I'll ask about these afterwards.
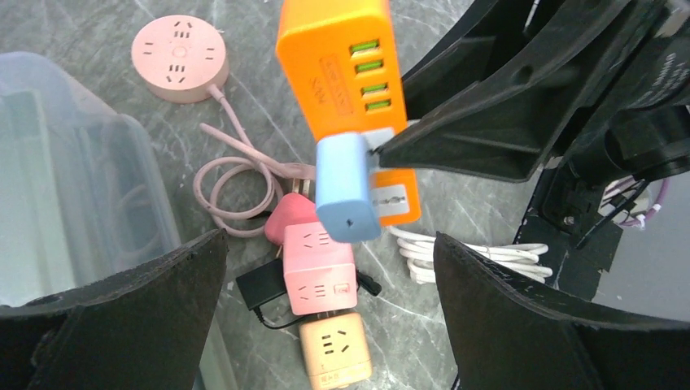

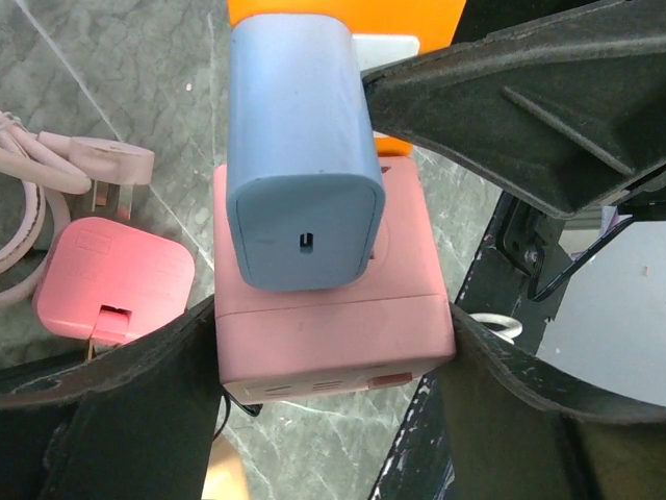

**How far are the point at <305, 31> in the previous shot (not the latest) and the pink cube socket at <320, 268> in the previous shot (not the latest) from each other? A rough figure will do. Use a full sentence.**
As the crow flies, the point at <305, 31> in the previous shot (not the latest) to the pink cube socket at <320, 268> in the previous shot (not the latest) is 19 centimeters.

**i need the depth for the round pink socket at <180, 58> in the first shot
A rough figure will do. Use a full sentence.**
The round pink socket at <180, 58> in the first shot sits 39 centimeters from the camera.

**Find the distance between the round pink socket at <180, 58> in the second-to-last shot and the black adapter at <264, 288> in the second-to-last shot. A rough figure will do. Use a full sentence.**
A straight line from the round pink socket at <180, 58> in the second-to-last shot to the black adapter at <264, 288> in the second-to-last shot would be 27 centimeters long.

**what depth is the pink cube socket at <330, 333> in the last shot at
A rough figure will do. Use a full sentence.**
The range from the camera to the pink cube socket at <330, 333> in the last shot is 10 centimeters.

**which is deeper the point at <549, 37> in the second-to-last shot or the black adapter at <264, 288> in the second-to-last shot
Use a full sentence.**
Measured from the camera, the farther of the point at <549, 37> in the second-to-last shot and the black adapter at <264, 288> in the second-to-last shot is the black adapter at <264, 288> in the second-to-last shot.

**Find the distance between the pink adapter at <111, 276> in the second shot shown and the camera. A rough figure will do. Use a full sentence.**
Measured from the camera, the pink adapter at <111, 276> in the second shot shown is 22 centimeters away.

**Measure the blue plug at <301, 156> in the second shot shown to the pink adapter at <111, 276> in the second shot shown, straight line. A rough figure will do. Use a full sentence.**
The straight-line distance between the blue plug at <301, 156> in the second shot shown and the pink adapter at <111, 276> in the second shot shown is 18 centimeters.

